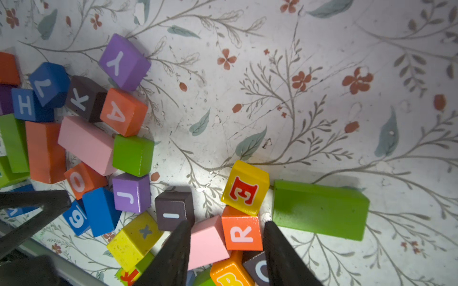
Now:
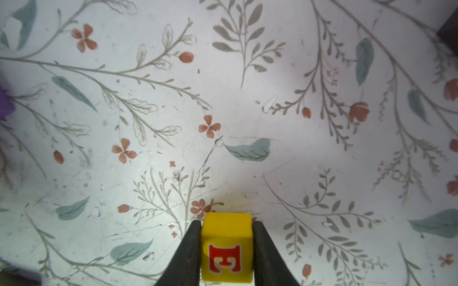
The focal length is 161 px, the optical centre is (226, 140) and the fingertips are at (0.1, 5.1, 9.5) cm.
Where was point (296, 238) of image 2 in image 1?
[413, 70]
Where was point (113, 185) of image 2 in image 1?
[225, 92]
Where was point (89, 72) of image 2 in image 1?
[189, 11]
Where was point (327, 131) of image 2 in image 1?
out of view
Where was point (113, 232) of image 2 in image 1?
[233, 132]
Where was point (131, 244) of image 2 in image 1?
[250, 137]
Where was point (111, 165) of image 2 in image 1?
[219, 76]
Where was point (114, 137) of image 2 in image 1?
[217, 51]
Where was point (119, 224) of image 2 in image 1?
[237, 123]
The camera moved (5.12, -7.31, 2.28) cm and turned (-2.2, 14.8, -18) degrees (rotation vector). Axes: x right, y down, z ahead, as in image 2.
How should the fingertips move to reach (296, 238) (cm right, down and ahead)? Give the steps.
Match in image 1: (413, 70)
Lens distortion: small, but non-square pixels can throw off triangulation
Depth ≈ 10.8 cm
Right of the camera ≈ 4.7 cm
Down from the camera ≈ 6.2 cm
Offset = (right, down, depth) − fingertips = (4.7, 6.2, 10.8) − (0.1, 5.1, 9.5) = (4.6, 1.1, 1.3) cm
Between the fingers? maybe
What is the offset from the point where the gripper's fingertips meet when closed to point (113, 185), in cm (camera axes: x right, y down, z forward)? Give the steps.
Match in image 1: (225, 92)
Lens distortion: small
Corrected for the turn = (225, 92) rotated by (2.2, -14.8, 18) degrees = (200, 80)
Shift in y = 80 − 185 = -105 px
Pixels from centre = 80 − 140 = -60 px
Depth = (focal length × move down − pixels from centre × move ahead) ÷ shift = (161 × (-7.31) − (-60) × 2.28) ÷ (-105) = (-1176.91 − (-136.8)) ÷ (-105) = -1040.11 ÷ (-105) = 9.9 cm
Right of the camera ≈ -7.0 cm
Down from the camera ≈ 2.6 cm
Offset = (right, down, depth) − fingertips = (-7.0, 2.6, 9.9) − (0.1, 5.1, 9.5) = (-7.1, -2.5, 0.4) cm
Between the fingers? no
